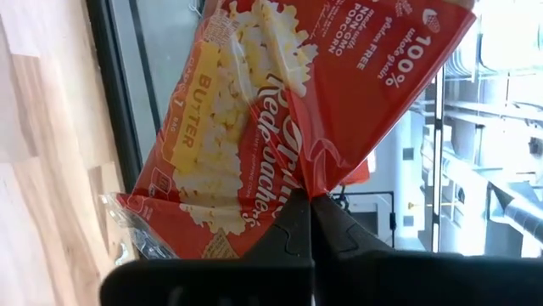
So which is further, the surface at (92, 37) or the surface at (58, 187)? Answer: surface at (92, 37)
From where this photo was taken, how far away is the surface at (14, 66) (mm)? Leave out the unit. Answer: 253
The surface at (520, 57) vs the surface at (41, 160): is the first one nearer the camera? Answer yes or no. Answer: no
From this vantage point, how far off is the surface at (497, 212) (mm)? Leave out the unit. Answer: 2607
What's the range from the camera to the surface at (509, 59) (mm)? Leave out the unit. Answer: 2623
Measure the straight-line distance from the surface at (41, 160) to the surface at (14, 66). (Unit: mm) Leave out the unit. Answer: 89
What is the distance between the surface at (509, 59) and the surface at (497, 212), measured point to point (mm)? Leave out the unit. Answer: 1469
